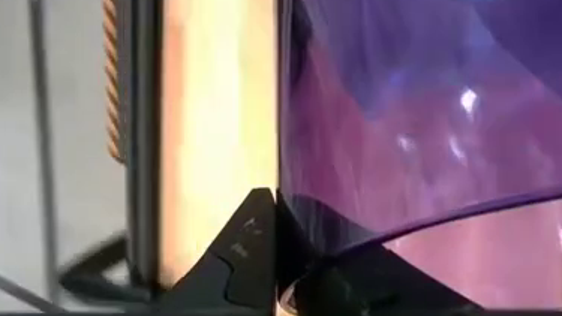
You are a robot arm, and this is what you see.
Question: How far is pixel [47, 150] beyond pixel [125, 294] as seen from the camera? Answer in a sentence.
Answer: The depth offset of pixel [47, 150] relative to pixel [125, 294] is 1315 mm.

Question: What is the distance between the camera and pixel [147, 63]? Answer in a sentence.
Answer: Looking through the camera, pixel [147, 63] is about 338 mm away.

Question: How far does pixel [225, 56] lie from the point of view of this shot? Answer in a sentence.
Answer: In camera coordinates, pixel [225, 56] has a depth of 327 mm.

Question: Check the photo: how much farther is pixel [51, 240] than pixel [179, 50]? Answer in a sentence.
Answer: Seen from the camera, pixel [51, 240] lies further off than pixel [179, 50] by about 1499 mm.

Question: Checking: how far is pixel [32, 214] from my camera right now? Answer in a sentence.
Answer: The picture puts pixel [32, 214] at a depth of 1850 mm.

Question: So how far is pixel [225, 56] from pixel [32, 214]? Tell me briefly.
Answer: Straight-line distance, pixel [225, 56] to pixel [32, 214]: 1818 mm.

